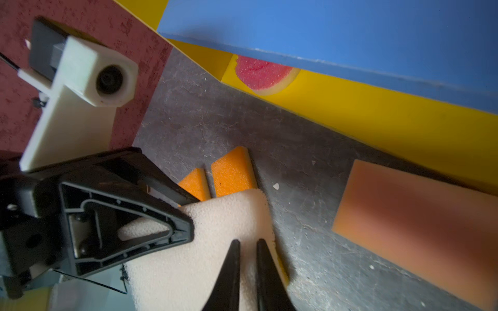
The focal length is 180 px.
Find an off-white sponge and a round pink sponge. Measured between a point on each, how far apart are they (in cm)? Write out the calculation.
Off-white sponge: pixel (173, 275), depth ≈ 11.4 cm
Round pink sponge: pixel (267, 77), depth ≈ 23.7 cm
Gap in the image plane ≈ 18.7 cm
Depth gap = 23.7 − 11.4 = 12.3 cm
Total distance = √(gap in the image plane² + depth gap²) = √(18.7² + 12.3²) = 22.4 cm
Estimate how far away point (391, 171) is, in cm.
15.5
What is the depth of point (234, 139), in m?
0.314
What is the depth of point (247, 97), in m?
0.315
